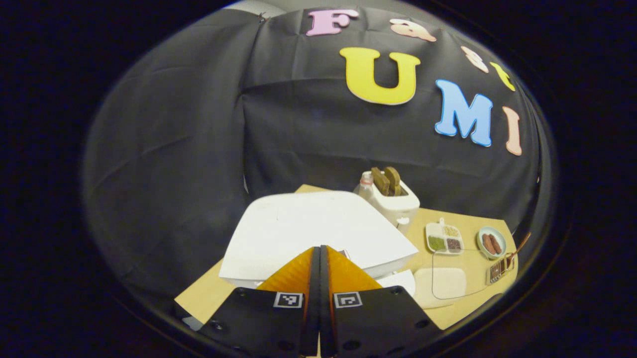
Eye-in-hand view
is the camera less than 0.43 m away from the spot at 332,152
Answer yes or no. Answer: No
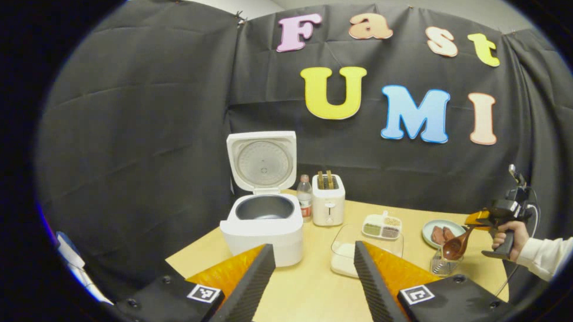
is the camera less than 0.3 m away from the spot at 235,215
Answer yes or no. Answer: No
